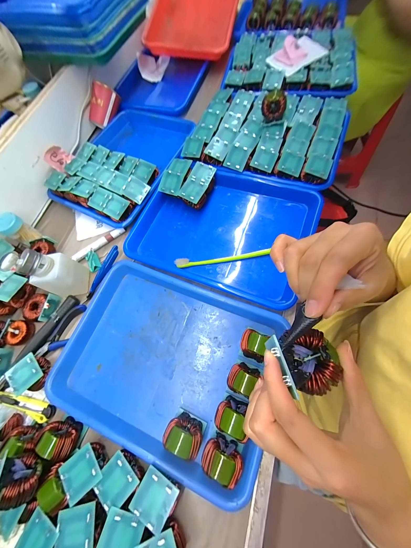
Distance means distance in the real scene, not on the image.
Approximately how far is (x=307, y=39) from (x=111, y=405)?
95.4 cm

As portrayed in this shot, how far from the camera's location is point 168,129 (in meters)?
0.554

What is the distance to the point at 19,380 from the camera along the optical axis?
12.52 inches

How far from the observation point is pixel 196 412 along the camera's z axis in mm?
309

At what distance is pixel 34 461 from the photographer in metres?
0.270

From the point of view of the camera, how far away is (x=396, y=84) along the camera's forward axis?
768 millimetres

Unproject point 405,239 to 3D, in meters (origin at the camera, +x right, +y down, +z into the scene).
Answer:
(0.270, -0.047, 0.281)

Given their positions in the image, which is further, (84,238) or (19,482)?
(84,238)

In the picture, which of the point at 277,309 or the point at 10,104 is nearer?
the point at 277,309

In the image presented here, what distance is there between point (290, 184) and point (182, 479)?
0.501 m

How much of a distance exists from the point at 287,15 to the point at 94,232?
3.179 feet

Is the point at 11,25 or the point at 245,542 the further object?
the point at 11,25

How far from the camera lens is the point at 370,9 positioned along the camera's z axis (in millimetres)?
784

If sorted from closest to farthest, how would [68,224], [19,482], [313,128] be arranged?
[19,482] < [313,128] < [68,224]

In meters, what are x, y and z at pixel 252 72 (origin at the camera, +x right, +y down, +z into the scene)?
(0.127, -0.541, 0.560)

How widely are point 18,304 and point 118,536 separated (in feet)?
1.257

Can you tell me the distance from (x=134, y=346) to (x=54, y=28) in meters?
0.679

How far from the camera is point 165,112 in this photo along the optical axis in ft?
1.887

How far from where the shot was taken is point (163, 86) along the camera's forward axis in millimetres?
702

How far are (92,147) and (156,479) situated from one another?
63.5 centimetres

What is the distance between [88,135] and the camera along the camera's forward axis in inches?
23.98

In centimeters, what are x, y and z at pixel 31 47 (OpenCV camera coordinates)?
(-40.7, -52.9, 48.7)

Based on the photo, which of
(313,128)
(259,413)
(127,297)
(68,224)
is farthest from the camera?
(68,224)
